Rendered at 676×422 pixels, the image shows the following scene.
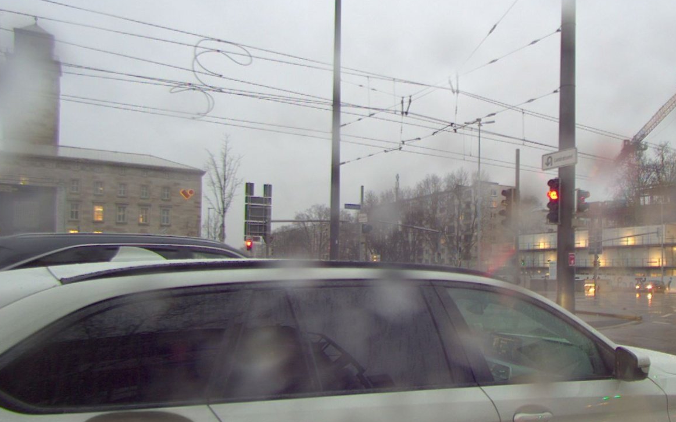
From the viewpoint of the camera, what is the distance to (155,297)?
204 centimetres

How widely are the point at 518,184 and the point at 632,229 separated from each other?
2736 inches

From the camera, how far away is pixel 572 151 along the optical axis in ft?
44.8

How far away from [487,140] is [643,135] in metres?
3.69

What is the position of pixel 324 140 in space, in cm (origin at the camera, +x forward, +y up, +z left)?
(2329, 267, 49)

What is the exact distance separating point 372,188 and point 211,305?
21.3m

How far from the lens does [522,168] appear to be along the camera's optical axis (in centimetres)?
1453

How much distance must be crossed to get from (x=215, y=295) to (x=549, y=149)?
44.8 ft

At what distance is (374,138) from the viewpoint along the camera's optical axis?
23.2 m

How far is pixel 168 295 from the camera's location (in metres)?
2.05

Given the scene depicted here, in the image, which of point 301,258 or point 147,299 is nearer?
point 147,299

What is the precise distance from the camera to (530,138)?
47.5 feet

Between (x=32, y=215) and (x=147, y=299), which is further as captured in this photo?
(x=32, y=215)

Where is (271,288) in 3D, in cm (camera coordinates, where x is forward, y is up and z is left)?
(216, -28, 25)

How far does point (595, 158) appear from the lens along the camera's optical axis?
13660 millimetres

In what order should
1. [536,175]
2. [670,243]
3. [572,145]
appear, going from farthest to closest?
[670,243] → [536,175] → [572,145]

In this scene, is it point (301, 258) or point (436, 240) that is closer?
point (301, 258)

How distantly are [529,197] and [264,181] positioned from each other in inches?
1220

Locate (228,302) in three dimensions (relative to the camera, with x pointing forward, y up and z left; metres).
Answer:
(2.13, -0.32, 0.40)

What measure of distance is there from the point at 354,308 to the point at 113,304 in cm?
86

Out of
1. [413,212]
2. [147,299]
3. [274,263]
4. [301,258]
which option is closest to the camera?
[147,299]

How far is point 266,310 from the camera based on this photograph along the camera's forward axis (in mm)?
2194

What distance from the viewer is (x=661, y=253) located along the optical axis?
69.9 meters
